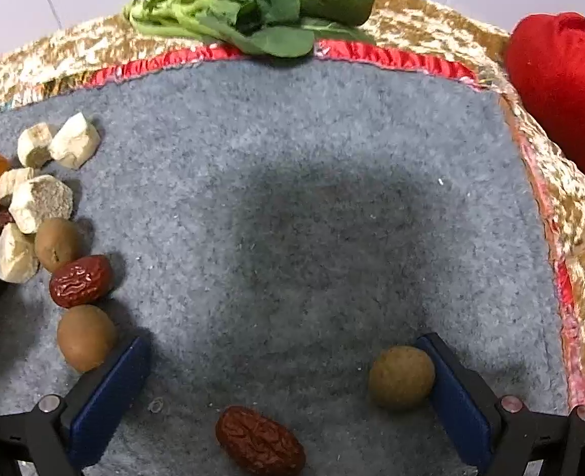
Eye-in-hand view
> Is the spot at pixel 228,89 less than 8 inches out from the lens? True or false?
True.
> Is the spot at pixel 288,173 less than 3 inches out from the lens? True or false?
False.
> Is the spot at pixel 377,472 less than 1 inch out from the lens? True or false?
False.
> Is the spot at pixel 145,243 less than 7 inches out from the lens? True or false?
True.
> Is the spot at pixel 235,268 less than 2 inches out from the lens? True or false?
False.
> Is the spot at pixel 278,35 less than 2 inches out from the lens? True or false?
False.
